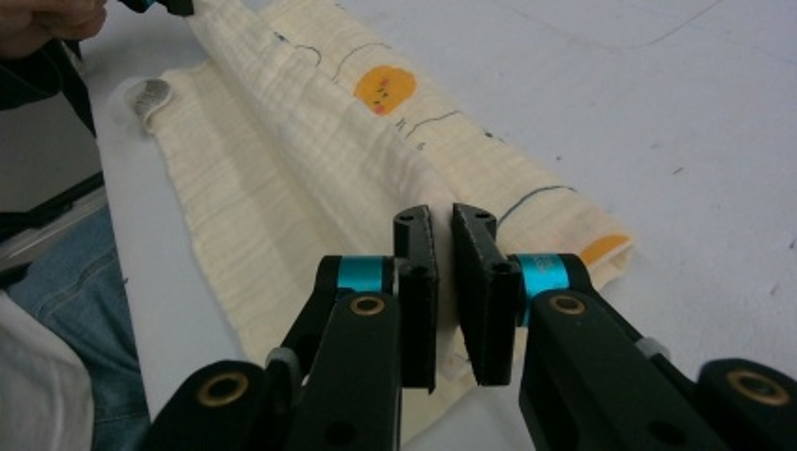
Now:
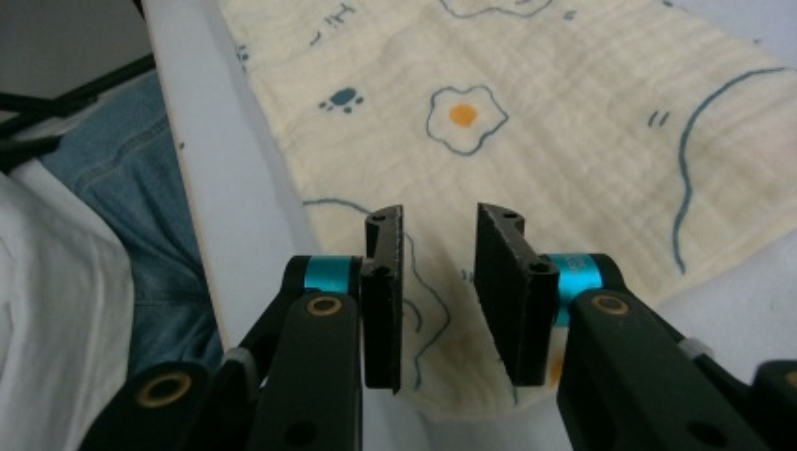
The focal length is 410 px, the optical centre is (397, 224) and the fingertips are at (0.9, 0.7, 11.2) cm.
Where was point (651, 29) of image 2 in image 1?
[475, 155]
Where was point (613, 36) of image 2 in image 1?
[449, 162]
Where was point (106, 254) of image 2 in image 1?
[66, 377]
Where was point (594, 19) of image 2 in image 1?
[438, 149]
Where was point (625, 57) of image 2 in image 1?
[457, 178]
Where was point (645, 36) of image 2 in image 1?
[471, 161]
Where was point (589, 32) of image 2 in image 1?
[433, 159]
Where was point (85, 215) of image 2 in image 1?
[48, 340]
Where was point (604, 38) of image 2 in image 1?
[443, 164]
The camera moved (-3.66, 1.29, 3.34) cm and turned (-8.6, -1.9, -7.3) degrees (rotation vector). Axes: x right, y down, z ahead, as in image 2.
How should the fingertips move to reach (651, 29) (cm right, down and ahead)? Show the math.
Match in image 1: (475, 155)
Lens distortion: small
With the camera's turn undone = (475, 155) rotated by (8.6, 1.9, 7.3) degrees = (505, 101)
Parallax in x = 505 - 651 = -146 px
Pixels from centre = 505 - 397 = 108 px
Depth = (focal length · move right - pixels from centre · move ahead) / parallax = (410 · (-3.66) - 108 · 3.34) / (-146) = (-1500.6 - 360.72) / (-146) = -1861.32 / (-146) = 12.7 cm
Right of the camera = (x - centre x) · depth / focal length = (651 - 397) · 12.7 / 410 = 7.9 cm
Down from the camera = (y - centre y) · depth / focal length = (29 - 224) · 12.7 / 410 = -6.0 cm
From the fingertips = (right, down, depth) - fingertips = (7.9, -6.0, 12.7) - (0.9, 0.7, 11.2) = (7.0, -6.7, 1.5) cm
Between the fingers? no
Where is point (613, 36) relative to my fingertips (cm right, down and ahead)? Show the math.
Match in image 1: (449, 162)
Lens distortion: small
With the camera's turn undone = (449, 162) rotated by (8.6, 1.9, 7.3) degrees = (477, 105)
Parallax in x = 477 - 613 = -136 px
Pixels from centre = 477 - 397 = 80 px
Depth = (focal length · move right - pixels from centre · move ahead) / parallax = (410 · (-3.66) - 80 · 3.34) / (-136) = (-1500.6 - 267.2) / (-136) = -1767.8 / (-136) = 13.0 cm
Right of the camera = (x - centre x) · depth / focal length = (613 - 397) · 13.0 / 410 = 6.8 cm
Down from the camera = (y - centre y) · depth / focal length = (36 - 224) · 13.0 / 410 = -6.0 cm
From the fingertips = (right, down, depth) - fingertips = (6.8, -6.0, 13.0) - (0.9, 0.7, 11.2) = (5.9, -6.7, 1.8) cm
Between the fingers? no
